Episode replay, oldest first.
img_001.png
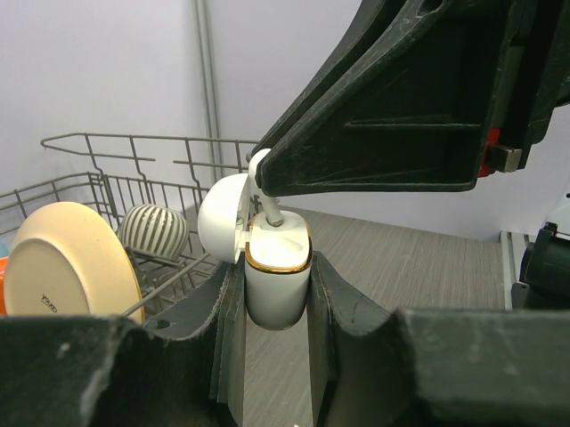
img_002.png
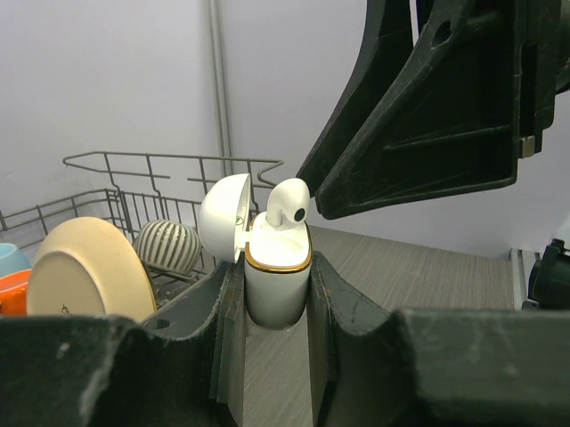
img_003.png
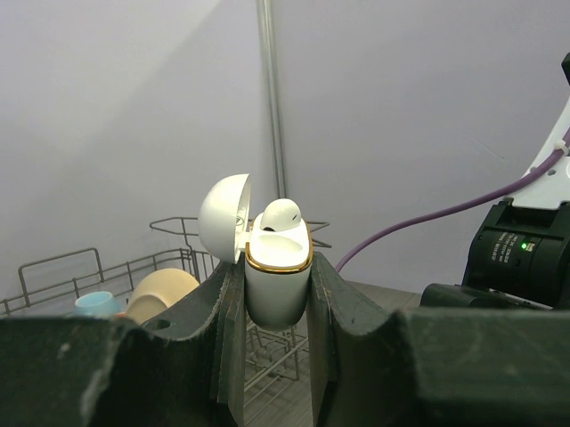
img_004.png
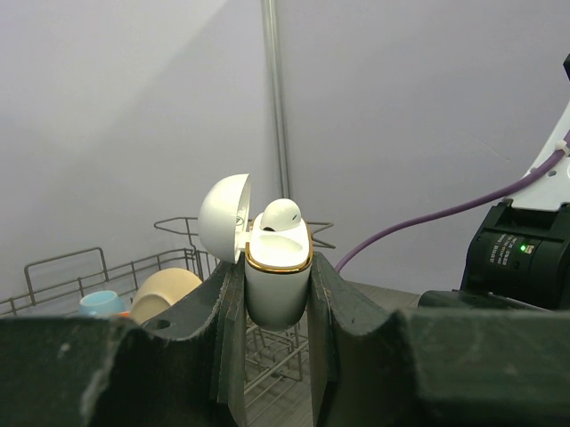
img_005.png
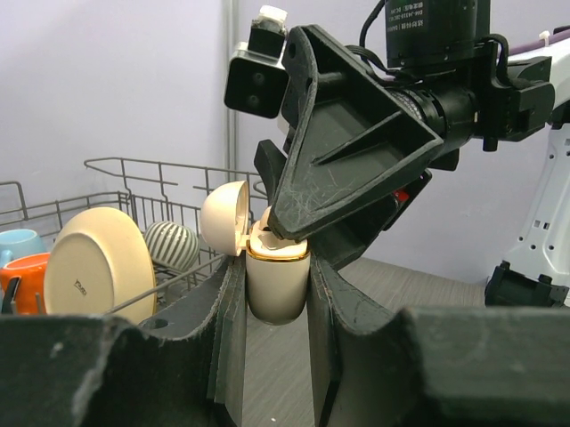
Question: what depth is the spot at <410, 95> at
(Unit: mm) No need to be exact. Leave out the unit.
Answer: 209

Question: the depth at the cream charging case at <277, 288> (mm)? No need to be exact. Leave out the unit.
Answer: 115

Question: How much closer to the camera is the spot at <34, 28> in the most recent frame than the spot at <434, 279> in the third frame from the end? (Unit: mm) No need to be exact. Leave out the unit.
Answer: 221

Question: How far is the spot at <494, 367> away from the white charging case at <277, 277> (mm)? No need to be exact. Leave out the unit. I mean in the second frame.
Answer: 80

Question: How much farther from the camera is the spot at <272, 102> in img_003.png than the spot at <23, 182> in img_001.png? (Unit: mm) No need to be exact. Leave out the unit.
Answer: 437

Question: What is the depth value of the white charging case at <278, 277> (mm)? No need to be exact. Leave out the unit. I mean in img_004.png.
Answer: 109

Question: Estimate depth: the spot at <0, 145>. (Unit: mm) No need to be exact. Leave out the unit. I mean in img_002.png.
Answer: 553

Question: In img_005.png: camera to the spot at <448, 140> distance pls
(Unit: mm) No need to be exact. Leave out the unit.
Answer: 228

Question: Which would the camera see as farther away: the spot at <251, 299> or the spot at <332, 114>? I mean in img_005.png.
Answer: spot at <332, 114>

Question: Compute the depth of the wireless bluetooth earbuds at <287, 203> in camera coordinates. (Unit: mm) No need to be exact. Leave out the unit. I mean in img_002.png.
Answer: 129

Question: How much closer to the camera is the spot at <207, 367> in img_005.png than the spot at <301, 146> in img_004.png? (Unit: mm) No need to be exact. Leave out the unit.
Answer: 953

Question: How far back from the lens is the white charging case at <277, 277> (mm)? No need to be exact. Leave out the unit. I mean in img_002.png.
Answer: 109

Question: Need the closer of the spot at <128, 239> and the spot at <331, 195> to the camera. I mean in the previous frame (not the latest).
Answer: spot at <128, 239>

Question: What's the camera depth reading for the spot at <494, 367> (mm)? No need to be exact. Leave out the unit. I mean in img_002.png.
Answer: 31

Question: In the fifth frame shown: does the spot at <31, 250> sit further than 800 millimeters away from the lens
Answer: No.

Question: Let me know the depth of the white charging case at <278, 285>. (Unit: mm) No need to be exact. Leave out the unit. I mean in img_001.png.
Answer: 110

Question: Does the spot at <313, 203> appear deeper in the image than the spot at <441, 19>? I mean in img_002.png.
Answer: Yes.

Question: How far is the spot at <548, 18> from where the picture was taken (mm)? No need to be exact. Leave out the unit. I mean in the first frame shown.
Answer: 107

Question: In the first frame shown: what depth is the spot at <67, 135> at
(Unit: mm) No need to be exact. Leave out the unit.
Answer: 619

